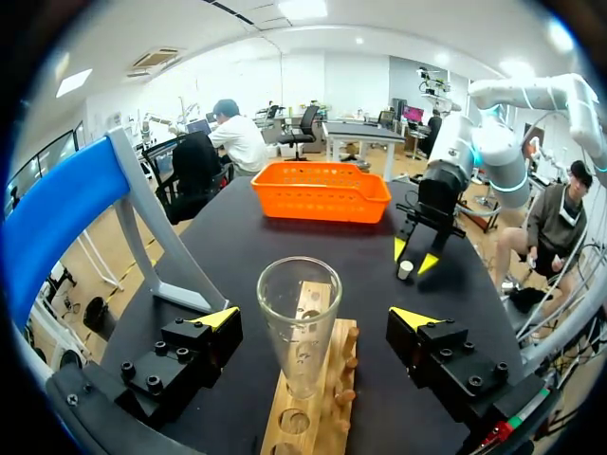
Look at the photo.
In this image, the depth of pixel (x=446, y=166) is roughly 26.0 centimetres.
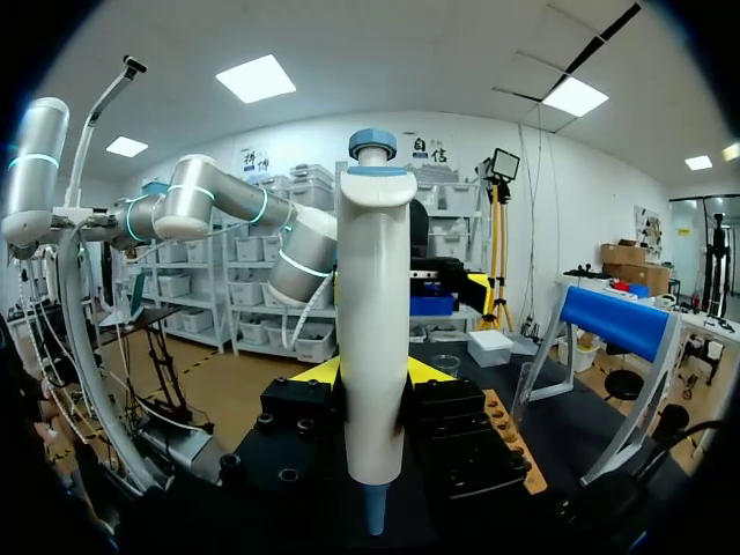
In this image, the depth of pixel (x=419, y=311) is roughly 187.3 centimetres.
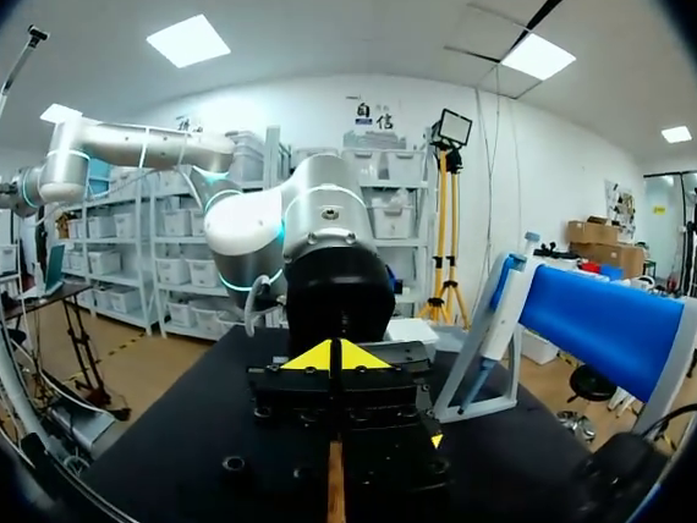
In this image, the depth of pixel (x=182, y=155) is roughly 47.3 centimetres.
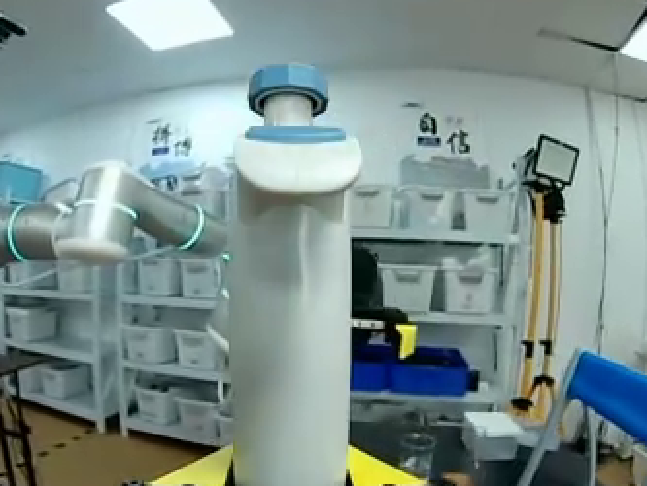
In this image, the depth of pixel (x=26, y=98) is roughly 279.5 centimetres.
